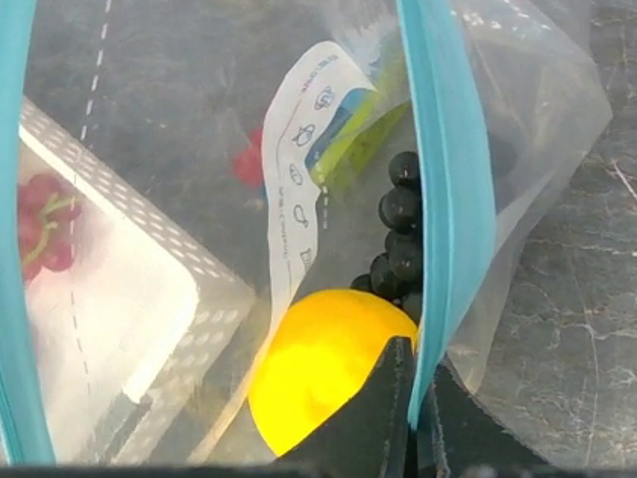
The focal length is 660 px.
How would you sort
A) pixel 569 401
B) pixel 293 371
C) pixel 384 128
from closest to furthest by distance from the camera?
pixel 293 371 → pixel 569 401 → pixel 384 128

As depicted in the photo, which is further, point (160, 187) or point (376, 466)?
point (160, 187)

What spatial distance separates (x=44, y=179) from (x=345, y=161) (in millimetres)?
151

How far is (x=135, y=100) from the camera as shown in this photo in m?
0.440

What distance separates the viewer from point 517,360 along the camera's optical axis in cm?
32.9

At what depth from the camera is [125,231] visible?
0.330m

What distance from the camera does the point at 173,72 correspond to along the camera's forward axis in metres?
0.433

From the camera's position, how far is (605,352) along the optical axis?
31.3cm

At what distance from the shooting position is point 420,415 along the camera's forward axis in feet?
0.318

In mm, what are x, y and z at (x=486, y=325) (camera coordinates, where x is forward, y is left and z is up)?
(337, -89, -46)

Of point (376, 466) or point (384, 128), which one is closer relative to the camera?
point (376, 466)

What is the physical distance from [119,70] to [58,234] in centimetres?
14.3

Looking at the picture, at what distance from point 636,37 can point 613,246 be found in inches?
4.38

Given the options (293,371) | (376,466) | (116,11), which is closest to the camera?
(376,466)

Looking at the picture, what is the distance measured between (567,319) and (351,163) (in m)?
0.144

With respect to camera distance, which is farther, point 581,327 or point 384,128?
point 384,128

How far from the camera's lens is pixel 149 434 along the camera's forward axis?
336 mm

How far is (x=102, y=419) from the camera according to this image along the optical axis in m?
0.322

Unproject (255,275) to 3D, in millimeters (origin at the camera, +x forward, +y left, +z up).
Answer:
(387, 34, -21)

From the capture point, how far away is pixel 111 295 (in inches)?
13.05

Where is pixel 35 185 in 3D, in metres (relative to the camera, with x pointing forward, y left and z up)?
(0.358, 0.140, 0.026)

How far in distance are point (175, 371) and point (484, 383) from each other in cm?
15.5

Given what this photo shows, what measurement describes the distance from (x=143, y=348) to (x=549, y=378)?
20.0 centimetres
